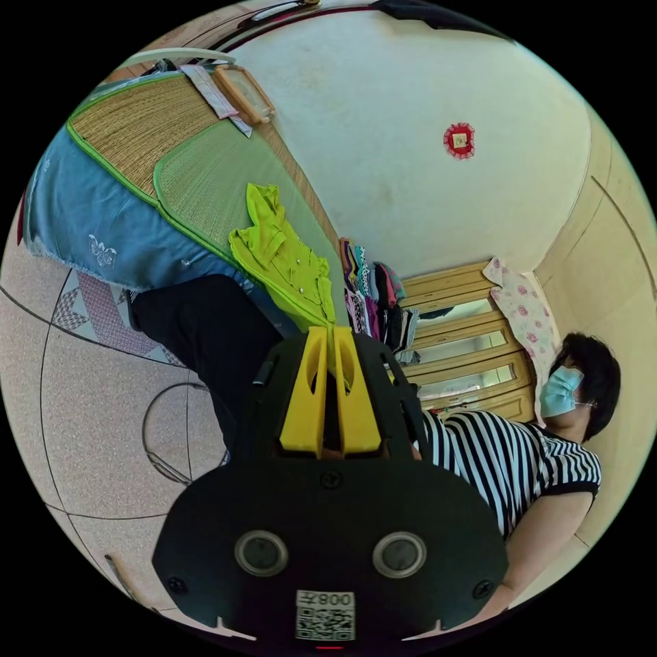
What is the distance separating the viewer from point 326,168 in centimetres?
102.4

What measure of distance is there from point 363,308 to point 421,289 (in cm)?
123.3

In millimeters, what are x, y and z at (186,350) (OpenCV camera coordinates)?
(-337, 35, 370)

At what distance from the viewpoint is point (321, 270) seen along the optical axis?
94.9 cm

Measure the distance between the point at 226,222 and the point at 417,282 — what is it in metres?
2.25

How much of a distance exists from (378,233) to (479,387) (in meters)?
1.89

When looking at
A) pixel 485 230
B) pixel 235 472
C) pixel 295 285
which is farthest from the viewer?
pixel 485 230

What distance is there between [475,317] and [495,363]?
1.846 ft

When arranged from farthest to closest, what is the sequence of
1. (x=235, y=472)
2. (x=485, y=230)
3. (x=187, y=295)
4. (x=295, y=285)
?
1. (x=485, y=230)
2. (x=295, y=285)
3. (x=187, y=295)
4. (x=235, y=472)

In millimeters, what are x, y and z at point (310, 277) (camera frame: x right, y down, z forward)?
(-90, -247, 798)

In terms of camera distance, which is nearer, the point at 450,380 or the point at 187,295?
the point at 187,295

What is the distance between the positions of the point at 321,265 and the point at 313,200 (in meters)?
0.57

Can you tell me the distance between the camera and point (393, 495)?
4.2 cm

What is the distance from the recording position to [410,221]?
4.864ft

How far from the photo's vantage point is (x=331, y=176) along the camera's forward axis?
42.87 inches

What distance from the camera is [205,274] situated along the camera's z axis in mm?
394

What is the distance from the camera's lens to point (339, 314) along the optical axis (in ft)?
3.71

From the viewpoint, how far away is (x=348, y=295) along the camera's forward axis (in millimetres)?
1373

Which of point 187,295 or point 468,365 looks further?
point 468,365

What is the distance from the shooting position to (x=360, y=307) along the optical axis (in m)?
1.35

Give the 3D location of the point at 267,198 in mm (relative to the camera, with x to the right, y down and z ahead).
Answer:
(-216, -458, 529)

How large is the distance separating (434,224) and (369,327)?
49.30 inches

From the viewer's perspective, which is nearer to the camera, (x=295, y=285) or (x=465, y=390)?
(x=295, y=285)
